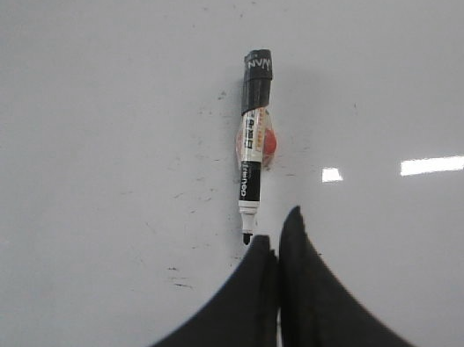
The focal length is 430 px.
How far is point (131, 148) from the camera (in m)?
0.333
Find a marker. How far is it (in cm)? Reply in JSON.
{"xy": [259, 59], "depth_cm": 30.4}
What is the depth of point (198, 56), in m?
0.338
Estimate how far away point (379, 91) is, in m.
0.330
